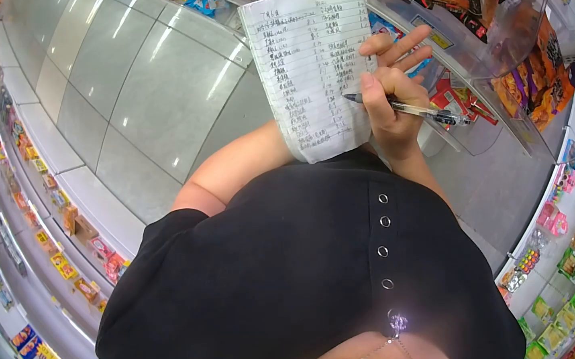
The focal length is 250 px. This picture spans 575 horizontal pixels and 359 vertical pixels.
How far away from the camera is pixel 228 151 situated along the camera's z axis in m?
0.314

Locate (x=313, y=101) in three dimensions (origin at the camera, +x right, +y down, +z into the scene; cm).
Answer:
(2.8, -8.4, 25.7)

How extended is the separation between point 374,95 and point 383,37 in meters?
0.082

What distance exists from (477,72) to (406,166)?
280 millimetres

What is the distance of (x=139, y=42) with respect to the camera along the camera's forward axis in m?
1.168

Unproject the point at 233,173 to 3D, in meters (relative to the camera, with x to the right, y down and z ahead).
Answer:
(-0.067, -0.008, 0.305)

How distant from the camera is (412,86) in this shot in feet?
0.651

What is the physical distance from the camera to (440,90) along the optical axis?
22.43 inches

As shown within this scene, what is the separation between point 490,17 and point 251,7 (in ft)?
1.462

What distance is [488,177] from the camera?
1136 millimetres

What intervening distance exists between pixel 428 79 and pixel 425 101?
1.646 ft

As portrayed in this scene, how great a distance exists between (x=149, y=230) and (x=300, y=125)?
206 millimetres

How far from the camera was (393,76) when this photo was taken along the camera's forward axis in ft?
0.652

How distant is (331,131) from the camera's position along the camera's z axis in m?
0.274

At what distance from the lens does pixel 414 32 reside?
20.6 centimetres

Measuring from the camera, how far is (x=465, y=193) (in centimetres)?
119.9

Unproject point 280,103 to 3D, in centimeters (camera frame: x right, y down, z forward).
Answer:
(-0.8, -7.9, 24.8)

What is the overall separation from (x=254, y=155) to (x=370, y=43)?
0.623 ft
